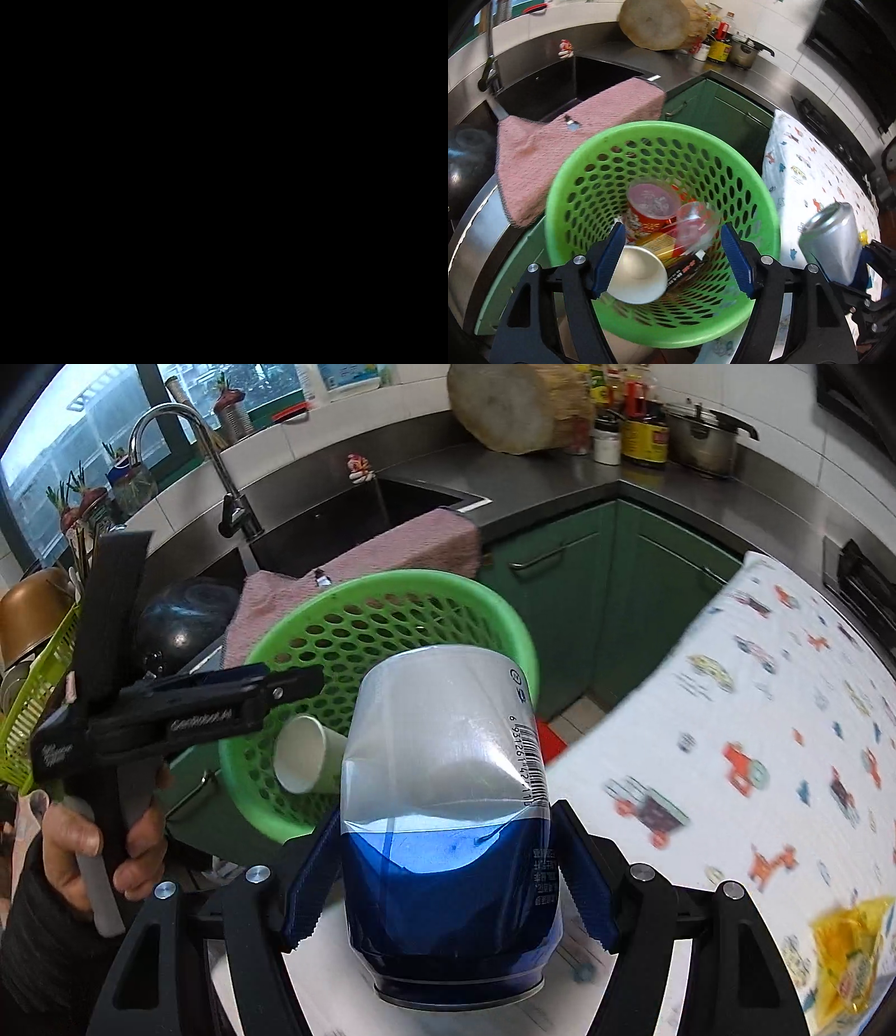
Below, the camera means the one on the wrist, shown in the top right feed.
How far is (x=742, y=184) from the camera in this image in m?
0.240

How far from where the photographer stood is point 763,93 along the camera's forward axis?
597mm

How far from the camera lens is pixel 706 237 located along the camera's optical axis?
0.257 metres

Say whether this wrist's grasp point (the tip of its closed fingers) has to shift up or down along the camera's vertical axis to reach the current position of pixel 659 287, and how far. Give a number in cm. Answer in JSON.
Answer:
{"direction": "down", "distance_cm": 7.8}

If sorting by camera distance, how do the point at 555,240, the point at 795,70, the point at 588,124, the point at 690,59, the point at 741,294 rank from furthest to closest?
1. the point at 795,70
2. the point at 690,59
3. the point at 588,124
4. the point at 741,294
5. the point at 555,240

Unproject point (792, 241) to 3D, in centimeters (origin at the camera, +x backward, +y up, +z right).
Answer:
(-19.3, -8.7, 17.0)

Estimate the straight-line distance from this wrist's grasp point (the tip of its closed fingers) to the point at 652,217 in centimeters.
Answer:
12.7

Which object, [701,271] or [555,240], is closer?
[555,240]

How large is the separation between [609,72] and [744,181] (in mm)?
486

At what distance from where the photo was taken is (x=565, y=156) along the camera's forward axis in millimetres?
197

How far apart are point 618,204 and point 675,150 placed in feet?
0.494

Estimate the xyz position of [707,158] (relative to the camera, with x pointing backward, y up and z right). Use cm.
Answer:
(-26.2, 3.5, 5.2)

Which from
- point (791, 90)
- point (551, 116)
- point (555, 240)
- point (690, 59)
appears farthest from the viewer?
point (791, 90)

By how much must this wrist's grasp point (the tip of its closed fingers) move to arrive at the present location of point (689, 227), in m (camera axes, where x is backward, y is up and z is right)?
(-0.130, -0.037, 0.025)

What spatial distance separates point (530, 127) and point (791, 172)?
491mm

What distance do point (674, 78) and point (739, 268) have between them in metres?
0.478

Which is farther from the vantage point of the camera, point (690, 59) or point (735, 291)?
point (690, 59)

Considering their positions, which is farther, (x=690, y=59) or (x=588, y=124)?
(x=690, y=59)

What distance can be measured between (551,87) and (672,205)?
0.566 meters

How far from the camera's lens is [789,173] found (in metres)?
0.281

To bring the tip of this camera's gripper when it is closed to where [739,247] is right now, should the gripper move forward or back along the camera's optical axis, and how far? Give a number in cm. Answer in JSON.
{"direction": "back", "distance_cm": 4.4}

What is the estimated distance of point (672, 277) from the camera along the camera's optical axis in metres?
0.242

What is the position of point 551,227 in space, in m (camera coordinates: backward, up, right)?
(-0.123, -0.042, -0.110)

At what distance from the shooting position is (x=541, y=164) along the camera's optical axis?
178 millimetres

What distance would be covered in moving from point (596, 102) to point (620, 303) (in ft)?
1.025

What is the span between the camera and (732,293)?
15.8 centimetres

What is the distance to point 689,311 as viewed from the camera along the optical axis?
15.3 cm
